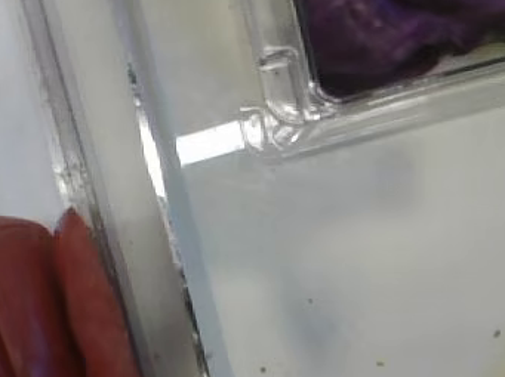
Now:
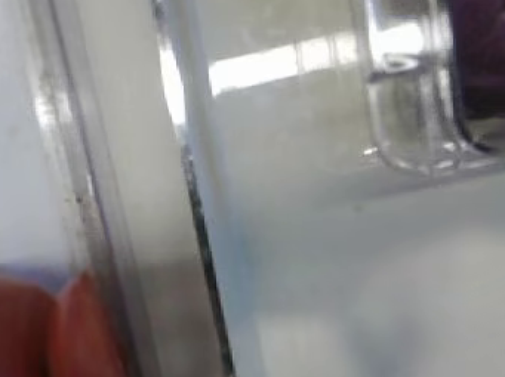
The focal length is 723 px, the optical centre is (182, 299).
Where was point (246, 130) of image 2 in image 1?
[189, 118]
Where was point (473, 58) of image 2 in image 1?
[333, 52]
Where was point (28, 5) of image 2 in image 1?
[30, 37]
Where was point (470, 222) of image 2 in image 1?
[354, 176]
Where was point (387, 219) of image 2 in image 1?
[294, 176]
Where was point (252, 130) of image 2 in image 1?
[193, 117]
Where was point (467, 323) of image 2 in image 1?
[358, 250]
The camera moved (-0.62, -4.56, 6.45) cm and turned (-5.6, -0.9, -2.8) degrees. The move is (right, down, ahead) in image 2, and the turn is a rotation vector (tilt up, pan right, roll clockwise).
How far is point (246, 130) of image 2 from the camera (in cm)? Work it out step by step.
Match in image 1: (189, 118)
Lens distortion: small
Without the rotation = (189, 118) rotated by (5.6, 0.9, 2.8) degrees = (212, 42)
Disparity in y = 42 - 130 = -88 px
Pixels from centre = 42 - 299 = -257 px
Depth = (focal length * move down - pixels from centre * move ahead) / disparity = (723 * (-4.56) - (-257) * 6.45) / (-88) = (-3296.88 - (-1657.65)) / (-88) = -1639.23 / (-88) = 18.6 cm
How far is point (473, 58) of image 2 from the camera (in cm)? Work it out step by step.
Match in image 1: (333, 52)
Lens distortion: small
Without the rotation = (333, 52) rotated by (5.6, 0.9, 2.8) degrees = (365, -23)
Disparity in x = 365 - 473 = -108 px
Pixels from centre = 365 - 182 = 183 px
Depth = (focal length * move right - pixels from centre * move ahead) / disparity = (723 * (-0.62) - 183 * 6.45) / (-108) = (-448.26 - 1180.35) / (-108) = -1628.61 / (-108) = 15.1 cm
